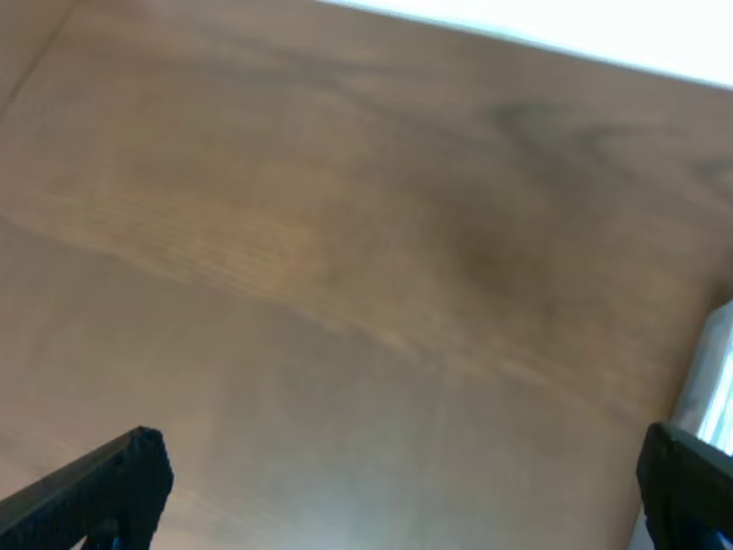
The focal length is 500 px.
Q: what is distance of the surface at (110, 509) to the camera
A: 0.080 meters
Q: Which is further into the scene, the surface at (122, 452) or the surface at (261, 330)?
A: The surface at (261, 330)
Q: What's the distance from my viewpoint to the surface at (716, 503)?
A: 0.070 meters
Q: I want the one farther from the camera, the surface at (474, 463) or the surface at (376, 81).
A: The surface at (376, 81)
